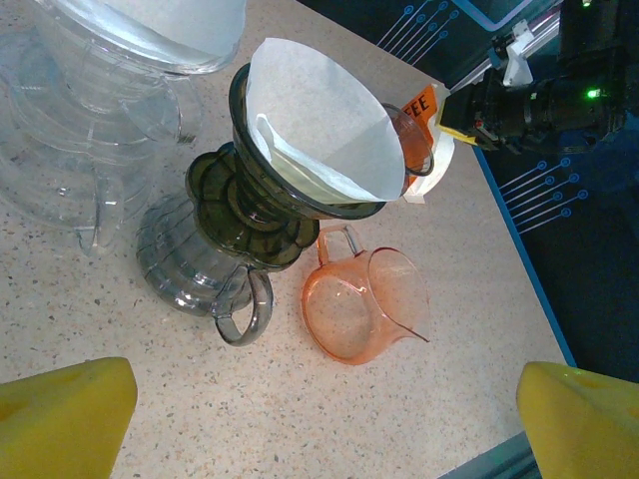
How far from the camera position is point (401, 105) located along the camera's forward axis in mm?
710

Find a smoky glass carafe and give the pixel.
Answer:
(200, 259)

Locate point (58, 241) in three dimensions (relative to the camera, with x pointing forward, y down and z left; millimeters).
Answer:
(270, 2, 183)

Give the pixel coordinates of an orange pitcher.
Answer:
[364,304]

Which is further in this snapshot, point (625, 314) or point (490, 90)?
point (625, 314)

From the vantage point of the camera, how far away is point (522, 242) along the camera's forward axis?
2.638 ft

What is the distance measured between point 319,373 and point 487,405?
0.860 ft

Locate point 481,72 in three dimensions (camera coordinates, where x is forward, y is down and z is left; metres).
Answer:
(0.861, -0.373, -0.363)

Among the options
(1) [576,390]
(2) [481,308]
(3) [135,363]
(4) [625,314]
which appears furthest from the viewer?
(4) [625,314]

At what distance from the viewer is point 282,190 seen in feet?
0.594

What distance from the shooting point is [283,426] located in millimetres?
310

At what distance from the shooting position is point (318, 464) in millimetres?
313

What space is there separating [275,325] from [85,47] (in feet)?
0.826

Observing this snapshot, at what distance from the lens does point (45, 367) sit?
23.5 centimetres

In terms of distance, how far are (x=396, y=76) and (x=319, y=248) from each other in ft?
1.712

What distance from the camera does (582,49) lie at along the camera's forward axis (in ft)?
1.177

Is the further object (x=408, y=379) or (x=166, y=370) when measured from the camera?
(x=408, y=379)

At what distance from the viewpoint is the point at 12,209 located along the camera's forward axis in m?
0.260

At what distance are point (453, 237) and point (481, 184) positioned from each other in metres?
0.230
